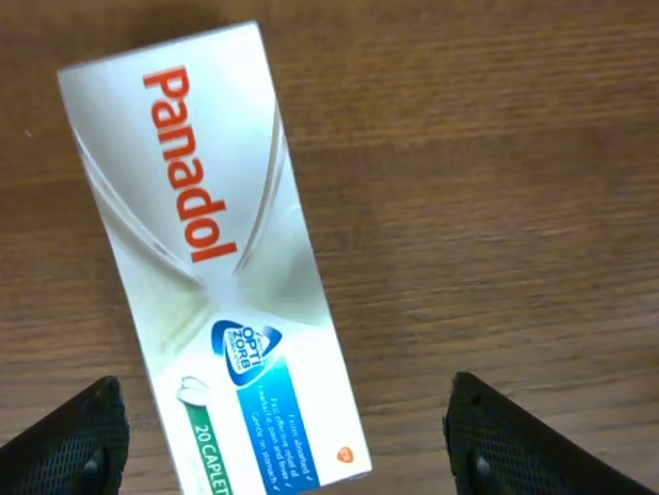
Input: Follow the gripper's pointing line: does it get within 2 cm of the box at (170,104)?
Output: no
Input: How far ahead of the fingertips is the box, measured along the gripper's pointing direction? Reply in plain English.
Output: The approach depth from the fingertips to the box is about 4.8 cm.
